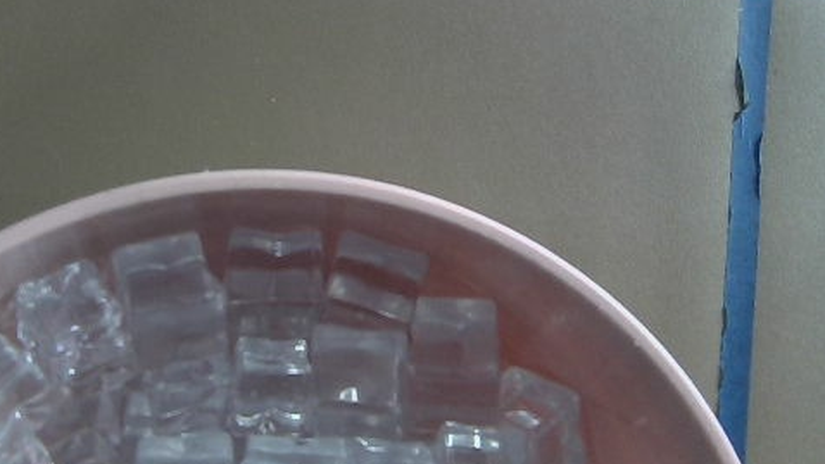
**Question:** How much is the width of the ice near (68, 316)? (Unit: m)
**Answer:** 0.022m or so.

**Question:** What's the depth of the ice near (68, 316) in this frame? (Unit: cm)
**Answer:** Close to 18.4cm.

